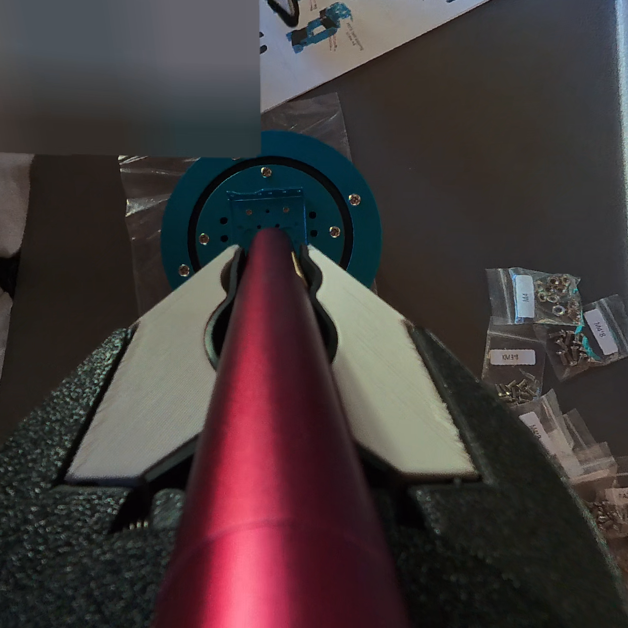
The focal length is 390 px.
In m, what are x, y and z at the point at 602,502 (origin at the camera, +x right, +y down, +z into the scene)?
(0.179, 0.117, 0.278)

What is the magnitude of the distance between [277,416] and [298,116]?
11.13 inches

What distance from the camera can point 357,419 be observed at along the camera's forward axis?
74mm

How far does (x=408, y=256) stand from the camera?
0.285 meters

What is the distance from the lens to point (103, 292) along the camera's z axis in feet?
0.911

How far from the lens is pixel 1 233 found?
0.259 meters

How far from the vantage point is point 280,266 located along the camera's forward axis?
0.109m

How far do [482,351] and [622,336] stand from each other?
0.092 meters

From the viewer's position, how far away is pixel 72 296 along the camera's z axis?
0.277m

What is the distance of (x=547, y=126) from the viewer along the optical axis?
29.1cm

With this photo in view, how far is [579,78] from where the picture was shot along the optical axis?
293 millimetres

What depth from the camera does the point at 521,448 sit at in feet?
0.239

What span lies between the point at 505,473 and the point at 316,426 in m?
0.035

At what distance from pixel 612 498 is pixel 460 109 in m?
0.280

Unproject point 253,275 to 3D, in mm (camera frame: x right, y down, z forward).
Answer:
(-18, -11, 107)

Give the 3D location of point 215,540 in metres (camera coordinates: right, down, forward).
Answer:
(-0.011, 0.024, 0.042)

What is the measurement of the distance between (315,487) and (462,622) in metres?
0.022

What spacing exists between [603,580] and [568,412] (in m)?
0.257
